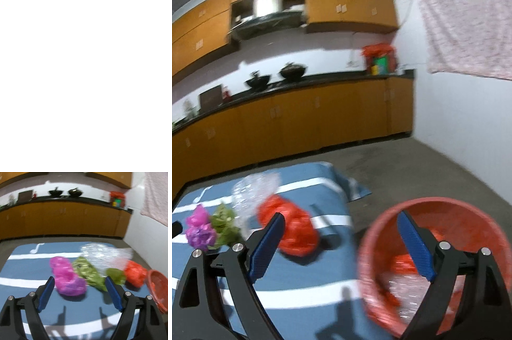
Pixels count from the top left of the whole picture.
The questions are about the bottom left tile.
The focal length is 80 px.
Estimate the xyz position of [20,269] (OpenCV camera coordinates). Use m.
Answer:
(-0.213, 0.044, 0.214)

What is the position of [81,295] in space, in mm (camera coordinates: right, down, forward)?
(-5, 100, 191)

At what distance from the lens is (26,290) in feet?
0.538

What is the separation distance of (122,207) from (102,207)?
751 millimetres

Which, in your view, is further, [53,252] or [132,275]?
[53,252]

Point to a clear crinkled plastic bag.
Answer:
(102, 254)

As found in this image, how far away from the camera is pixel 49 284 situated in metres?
0.089

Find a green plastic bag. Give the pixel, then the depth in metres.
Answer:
(88, 272), 0.231 metres

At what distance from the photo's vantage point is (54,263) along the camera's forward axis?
204mm

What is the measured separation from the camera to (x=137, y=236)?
4.931 feet

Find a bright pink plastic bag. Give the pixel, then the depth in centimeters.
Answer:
(66, 276), 17.6 centimeters

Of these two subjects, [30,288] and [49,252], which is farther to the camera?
[49,252]

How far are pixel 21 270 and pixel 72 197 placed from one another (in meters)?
1.648

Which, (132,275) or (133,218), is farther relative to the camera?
(133,218)

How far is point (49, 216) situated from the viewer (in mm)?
1227

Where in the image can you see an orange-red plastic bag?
(134, 274)

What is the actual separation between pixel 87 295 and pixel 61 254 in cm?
19.1

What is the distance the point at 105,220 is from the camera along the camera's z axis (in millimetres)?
1530

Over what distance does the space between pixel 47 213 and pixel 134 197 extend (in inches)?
77.20

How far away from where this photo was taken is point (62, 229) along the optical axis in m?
1.452

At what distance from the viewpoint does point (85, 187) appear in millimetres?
1434
